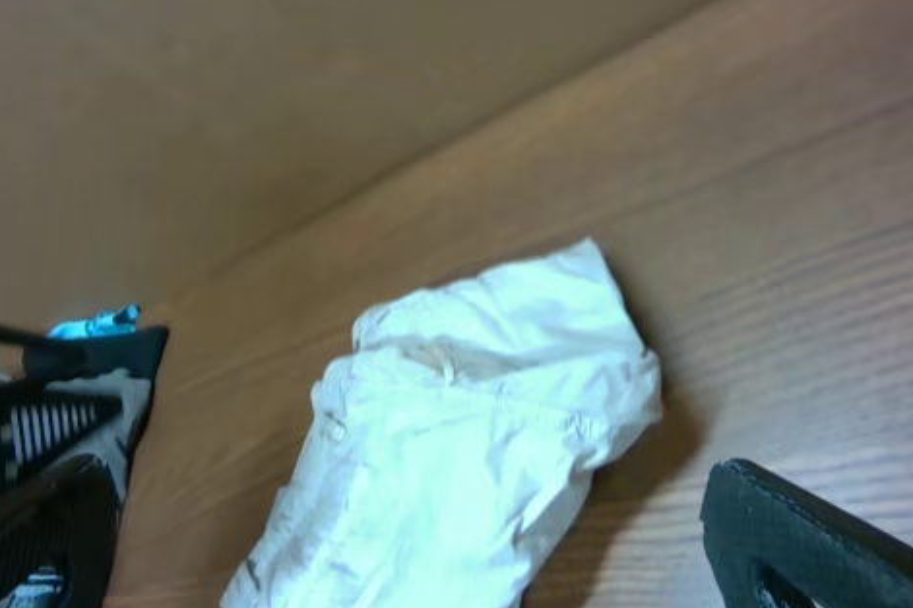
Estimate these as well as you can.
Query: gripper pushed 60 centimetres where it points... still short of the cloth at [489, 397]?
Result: No.
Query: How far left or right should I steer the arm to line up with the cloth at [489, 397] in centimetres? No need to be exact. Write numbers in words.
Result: Five centimetres to the right.
